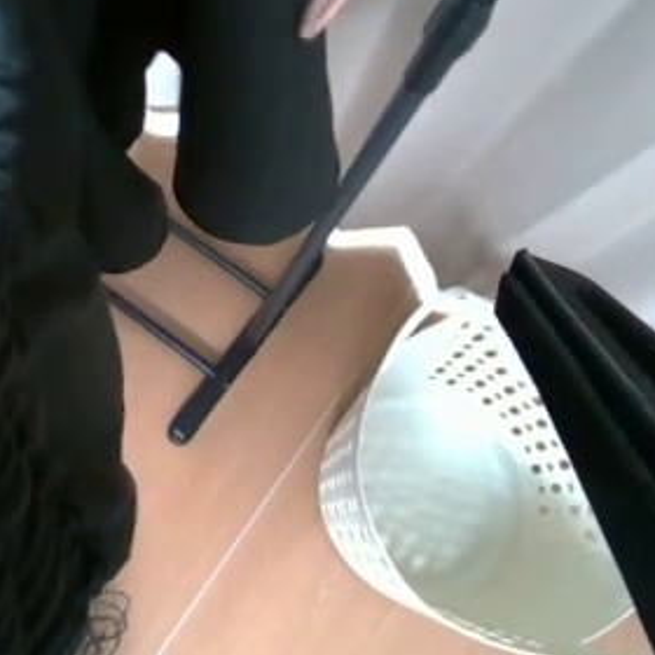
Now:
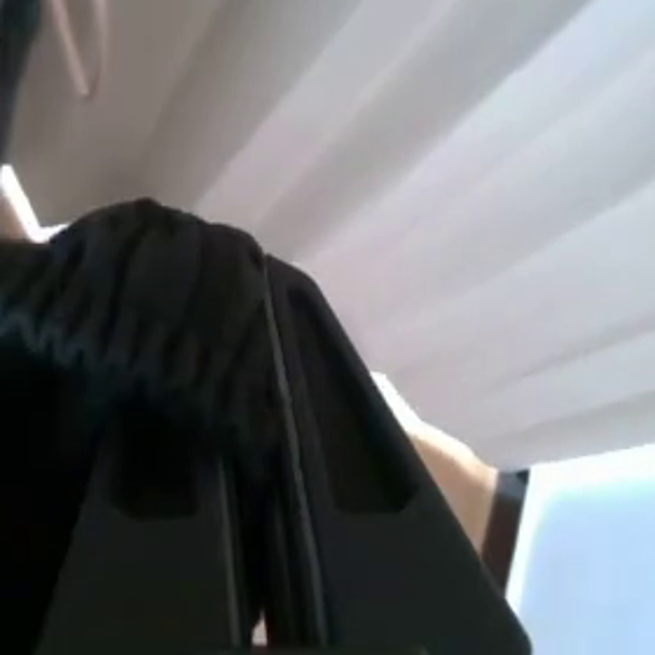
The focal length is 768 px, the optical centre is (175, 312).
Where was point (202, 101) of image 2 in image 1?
[563, 121]
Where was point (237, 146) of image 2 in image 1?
[598, 173]
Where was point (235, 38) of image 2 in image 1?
[627, 56]
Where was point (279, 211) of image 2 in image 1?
[623, 248]
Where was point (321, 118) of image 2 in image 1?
out of view
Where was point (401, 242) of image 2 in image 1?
out of view
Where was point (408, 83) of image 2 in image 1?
out of view
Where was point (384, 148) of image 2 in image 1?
out of view
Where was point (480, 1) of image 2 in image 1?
out of view
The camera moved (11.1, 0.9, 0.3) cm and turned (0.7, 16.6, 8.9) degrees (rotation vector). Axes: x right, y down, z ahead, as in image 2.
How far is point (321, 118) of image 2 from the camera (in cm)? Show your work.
Match in image 1: out of view, so can't triangulate
Estimated depth ~ 91.6 cm
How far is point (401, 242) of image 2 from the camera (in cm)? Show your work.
Match in image 1: out of view, so can't triangulate
Estimated depth ~ 103.1 cm
